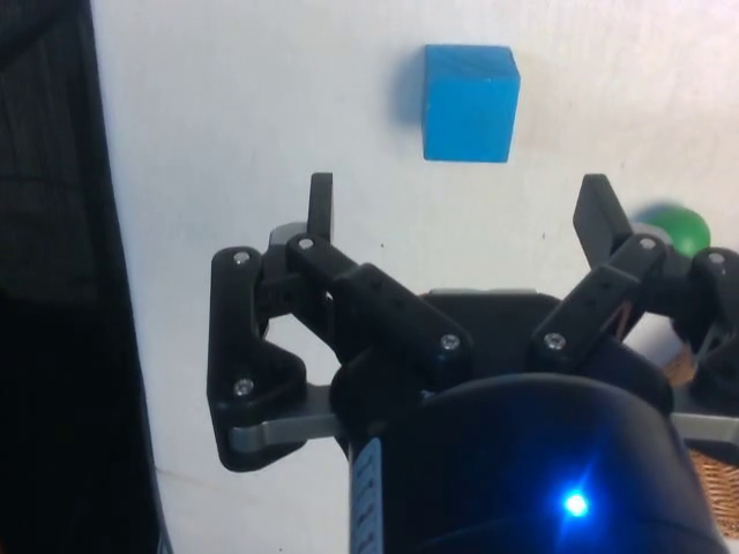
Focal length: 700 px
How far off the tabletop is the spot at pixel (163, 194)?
0.0 centimetres
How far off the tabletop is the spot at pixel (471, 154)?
5.2 centimetres
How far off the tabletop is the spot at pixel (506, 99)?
5.2 centimetres
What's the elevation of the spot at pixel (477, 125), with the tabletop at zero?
5.2 centimetres
